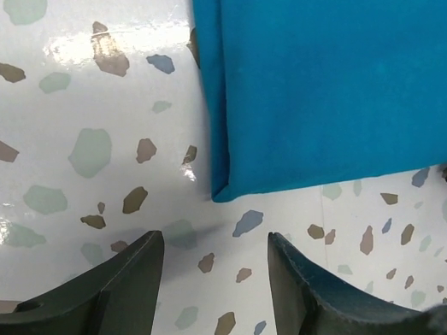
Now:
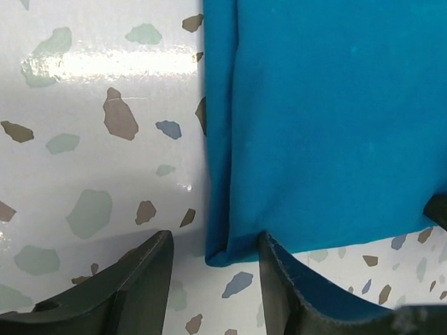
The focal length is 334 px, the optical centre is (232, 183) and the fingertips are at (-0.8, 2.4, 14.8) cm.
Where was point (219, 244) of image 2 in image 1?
[223, 179]
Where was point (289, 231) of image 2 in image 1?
[294, 162]
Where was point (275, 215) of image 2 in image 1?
[277, 145]
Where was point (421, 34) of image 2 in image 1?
out of view
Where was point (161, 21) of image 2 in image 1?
out of view
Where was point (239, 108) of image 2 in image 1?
[231, 35]
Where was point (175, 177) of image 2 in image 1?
[172, 113]
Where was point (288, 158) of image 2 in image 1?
[287, 86]
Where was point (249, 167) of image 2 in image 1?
[246, 97]
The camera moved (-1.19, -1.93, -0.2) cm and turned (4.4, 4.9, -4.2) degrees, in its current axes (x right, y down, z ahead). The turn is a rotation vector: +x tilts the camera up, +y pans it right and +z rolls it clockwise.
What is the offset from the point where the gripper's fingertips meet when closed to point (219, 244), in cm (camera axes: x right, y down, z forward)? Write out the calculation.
In image 1: (223, 179)
Lens distortion: small
Corrected for the turn = (223, 179) rotated by (-4.4, -4.9, 4.2) degrees = (194, 203)
Shift in y = 203 - 244 = -41 px
Pixels from centre = 203 - 183 = 20 px
Depth = (focal length * move down - pixels from centre * move ahead) / shift = (334 * (-1.93) - 20 * (-0.2)) / (-41) = (-644.62 - (-4)) / (-41) = -640.62 / (-41) = 15.6 cm
Right of the camera = (x - centre x) * depth / focal length = (219 - 232) * 15.6 / 334 = -0.6 cm
Down from the camera = (y - centre y) * depth / focal length = (244 - 183) * 15.6 / 334 = 2.8 cm
From the fingertips = (right, down, depth) - fingertips = (-0.6, 2.8, 15.6) - (-0.8, 2.4, 14.8) = (0.2, 0.4, 0.8) cm
Between the fingers? yes
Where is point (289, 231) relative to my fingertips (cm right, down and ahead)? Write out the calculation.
In image 1: (294, 162)
Lens distortion: small
Corrected for the turn = (294, 162) rotated by (-4.4, -4.9, 4.2) degrees = (265, 191)
Shift in y = 191 - 231 = -40 px
Pixels from centre = 191 - 183 = 8 px
Depth = (focal length * move down - pixels from centre * move ahead) / shift = (334 * (-1.93) - 8 * (-0.2)) / (-40) = (-644.62 - (-1.6)) / (-40) = -643.02 / (-40) = 16.1 cm
Right of the camera = (x - centre x) * depth / focal length = (289 - 232) * 16.1 / 334 = 2.7 cm
Down from the camera = (y - centre y) * depth / focal length = (231 - 183) * 16.1 / 334 = 2.3 cm
From the fingertips = (right, down, depth) - fingertips = (2.7, 2.3, 16.1) - (-0.8, 2.4, 14.8) = (3.5, -0.1, 1.3) cm
Between the fingers? maybe
